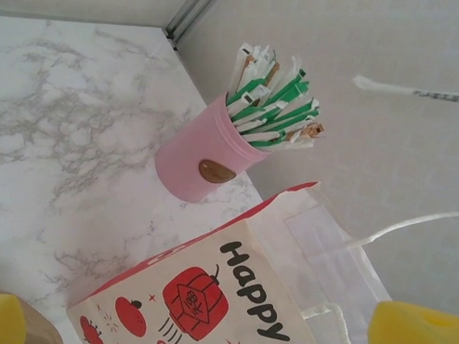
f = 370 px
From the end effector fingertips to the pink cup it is 400mm.
